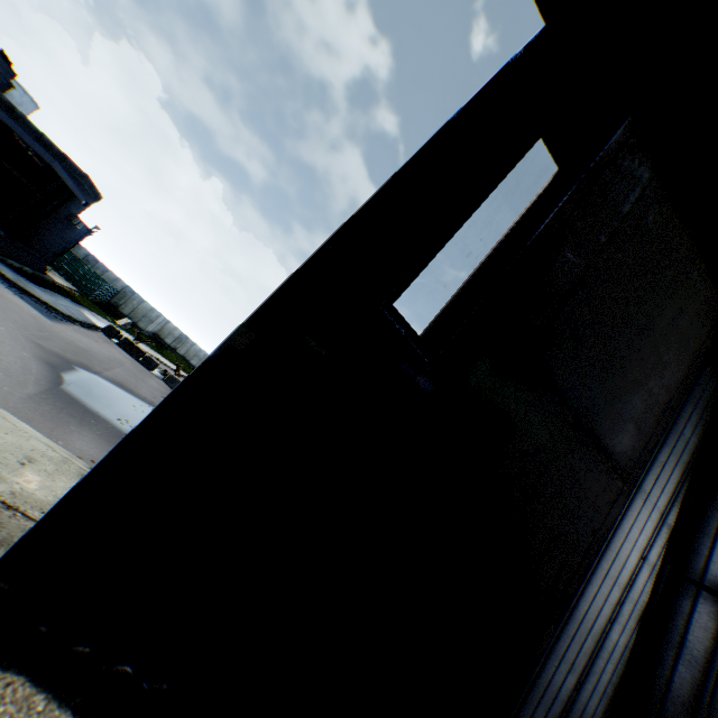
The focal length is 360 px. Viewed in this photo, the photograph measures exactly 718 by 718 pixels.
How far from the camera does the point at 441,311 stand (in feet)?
17.5

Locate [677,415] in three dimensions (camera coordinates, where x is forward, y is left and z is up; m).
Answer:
(7.68, -6.80, -1.21)

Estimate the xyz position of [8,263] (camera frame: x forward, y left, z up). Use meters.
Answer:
(21.03, 20.54, 5.62)

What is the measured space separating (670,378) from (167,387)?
2826 cm

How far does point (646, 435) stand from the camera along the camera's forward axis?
640 cm

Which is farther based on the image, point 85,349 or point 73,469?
point 85,349

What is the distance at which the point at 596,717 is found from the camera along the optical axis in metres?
6.94

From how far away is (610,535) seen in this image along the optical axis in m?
6.89

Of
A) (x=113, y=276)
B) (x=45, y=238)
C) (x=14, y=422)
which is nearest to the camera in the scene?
(x=14, y=422)

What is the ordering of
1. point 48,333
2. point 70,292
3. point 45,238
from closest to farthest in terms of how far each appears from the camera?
point 48,333
point 45,238
point 70,292

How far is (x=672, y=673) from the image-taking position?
7086 mm

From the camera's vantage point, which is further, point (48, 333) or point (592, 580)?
point (48, 333)

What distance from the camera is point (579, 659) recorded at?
6.65 metres

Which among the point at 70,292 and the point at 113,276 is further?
the point at 113,276

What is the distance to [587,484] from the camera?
5.78m

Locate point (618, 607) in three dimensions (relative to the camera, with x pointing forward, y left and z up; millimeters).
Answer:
(7090, -5129, -4908)

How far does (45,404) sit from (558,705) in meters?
13.4

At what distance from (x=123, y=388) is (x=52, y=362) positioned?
4.49 meters

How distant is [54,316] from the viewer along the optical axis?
62.4 feet

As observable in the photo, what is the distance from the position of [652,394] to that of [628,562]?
352 cm

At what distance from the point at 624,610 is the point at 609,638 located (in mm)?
615

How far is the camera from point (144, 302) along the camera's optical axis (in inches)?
1706

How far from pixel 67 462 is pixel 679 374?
453 inches
